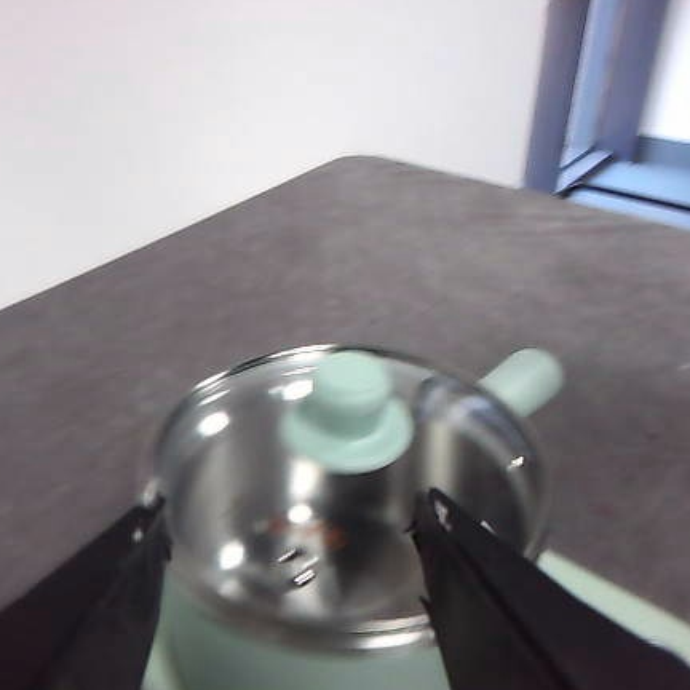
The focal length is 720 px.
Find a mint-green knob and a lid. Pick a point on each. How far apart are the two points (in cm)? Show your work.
Mint-green knob: pixel (350, 427), depth ≈ 27.0 cm
Lid: pixel (297, 456), depth ≈ 27.8 cm
Offset in the image plane ≈ 2.3 cm
Depth offset = 27.8 − 27.0 = 0.8 cm
Distance = √(offset in the image plane² + depth offset²) = √(2.3² + 0.8²) = 2.4 cm
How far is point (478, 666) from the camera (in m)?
0.093
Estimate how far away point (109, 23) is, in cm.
67.2
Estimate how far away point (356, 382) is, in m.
0.270
